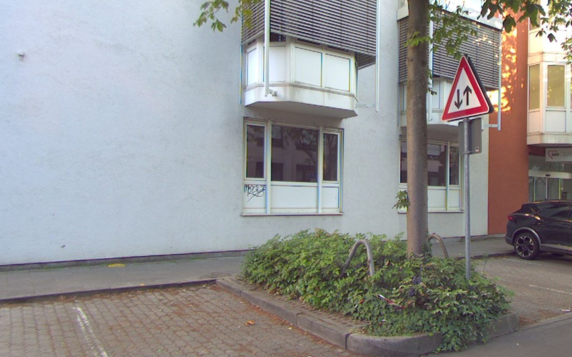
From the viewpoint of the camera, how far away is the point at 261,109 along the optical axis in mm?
10977

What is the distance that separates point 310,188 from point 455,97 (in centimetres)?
649

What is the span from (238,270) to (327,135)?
7.23 metres

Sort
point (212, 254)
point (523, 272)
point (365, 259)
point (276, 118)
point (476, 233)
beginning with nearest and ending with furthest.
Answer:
point (365, 259) → point (523, 272) → point (212, 254) → point (276, 118) → point (476, 233)

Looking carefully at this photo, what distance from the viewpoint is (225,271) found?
8308 mm

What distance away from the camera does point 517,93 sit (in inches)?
635

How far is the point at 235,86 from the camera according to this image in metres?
10.7

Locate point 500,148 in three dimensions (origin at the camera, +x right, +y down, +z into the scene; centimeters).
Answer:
(757, -102, 1565)

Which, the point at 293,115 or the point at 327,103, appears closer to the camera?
the point at 327,103

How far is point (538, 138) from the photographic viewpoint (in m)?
15.8

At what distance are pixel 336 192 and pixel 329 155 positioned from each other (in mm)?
2287

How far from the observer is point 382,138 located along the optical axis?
41.7 ft

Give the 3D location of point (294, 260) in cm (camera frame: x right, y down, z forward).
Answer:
(13, 108, 636)

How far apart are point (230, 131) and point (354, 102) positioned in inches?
116

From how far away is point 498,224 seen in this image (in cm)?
1551

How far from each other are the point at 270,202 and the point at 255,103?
2.24 m

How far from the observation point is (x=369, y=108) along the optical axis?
1251 cm

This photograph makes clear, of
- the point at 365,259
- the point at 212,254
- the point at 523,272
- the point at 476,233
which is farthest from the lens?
the point at 476,233

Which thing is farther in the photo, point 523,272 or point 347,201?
point 347,201

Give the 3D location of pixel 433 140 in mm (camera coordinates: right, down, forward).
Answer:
(4460, -1112, 13685)

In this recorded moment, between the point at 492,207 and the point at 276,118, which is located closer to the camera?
the point at 276,118

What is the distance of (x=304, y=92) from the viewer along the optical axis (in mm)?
10161

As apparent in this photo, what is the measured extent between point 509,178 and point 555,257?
214 inches
